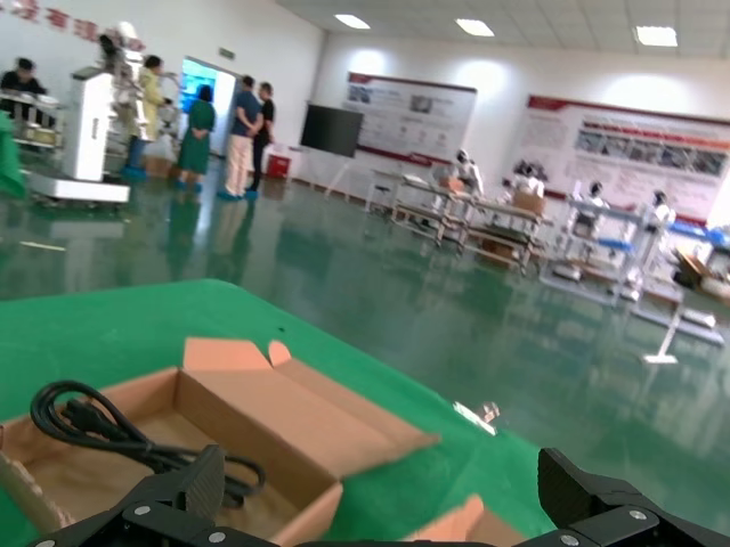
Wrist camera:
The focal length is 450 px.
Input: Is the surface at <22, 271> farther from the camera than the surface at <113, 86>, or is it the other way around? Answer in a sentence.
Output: The surface at <113, 86> is further away.
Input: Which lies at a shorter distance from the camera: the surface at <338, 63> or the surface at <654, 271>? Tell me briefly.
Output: The surface at <654, 271>.
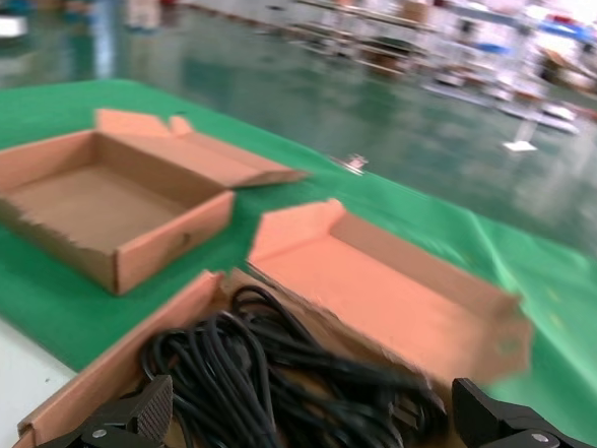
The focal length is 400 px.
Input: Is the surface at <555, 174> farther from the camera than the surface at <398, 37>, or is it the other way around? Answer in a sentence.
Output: The surface at <398, 37> is further away.
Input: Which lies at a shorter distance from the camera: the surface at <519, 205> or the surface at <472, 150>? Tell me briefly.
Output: The surface at <519, 205>.
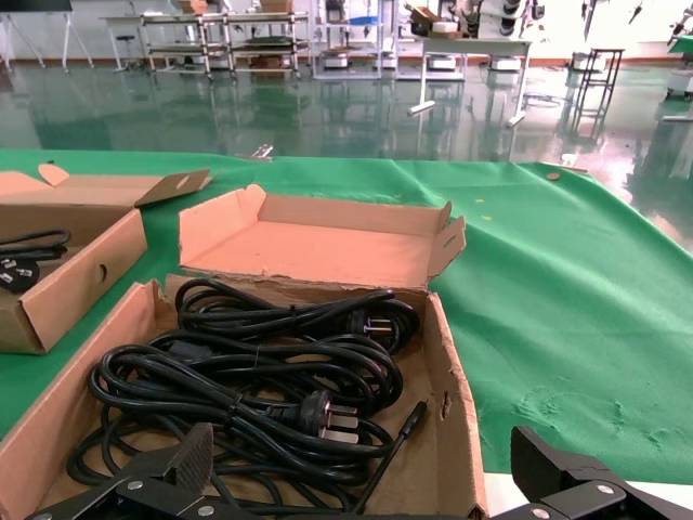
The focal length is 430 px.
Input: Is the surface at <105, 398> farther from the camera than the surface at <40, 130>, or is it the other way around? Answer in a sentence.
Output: The surface at <40, 130> is further away.
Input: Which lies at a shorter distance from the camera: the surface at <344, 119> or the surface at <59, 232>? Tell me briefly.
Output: The surface at <59, 232>.
